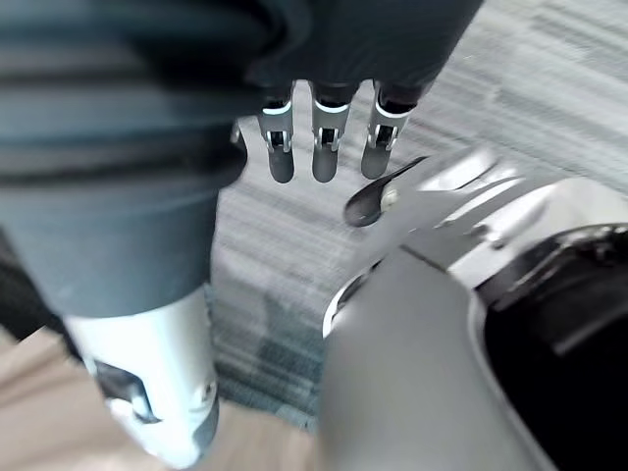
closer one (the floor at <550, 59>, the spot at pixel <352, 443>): The spot at pixel <352, 443>.
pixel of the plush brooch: Plush brooch not visible.
